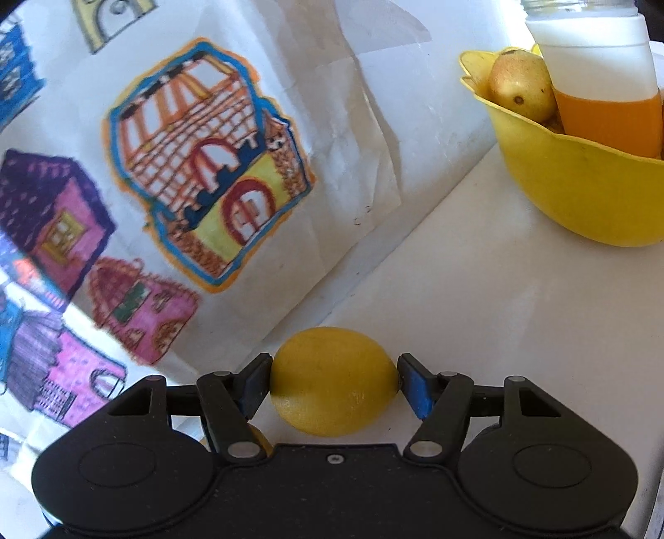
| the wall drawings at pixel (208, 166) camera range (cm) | 11.8 |
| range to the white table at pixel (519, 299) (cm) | 16.3 |
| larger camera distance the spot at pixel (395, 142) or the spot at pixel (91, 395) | spot at pixel (395, 142) |
